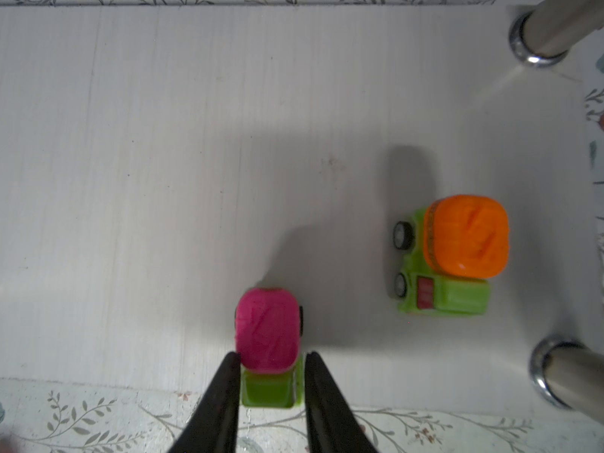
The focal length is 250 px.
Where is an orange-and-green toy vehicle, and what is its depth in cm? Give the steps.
Location: (450, 236)
Opposite edges: (450, 196), (450, 315)
Size in the image = 315 − 196 = 119 px
Physical size ≈ 4.3 cm
Depth = focal length × physical size / size in the image = 250 × 4.3 / 119 = 9.0 cm
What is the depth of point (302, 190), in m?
0.132
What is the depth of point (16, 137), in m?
0.143
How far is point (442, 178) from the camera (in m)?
0.130
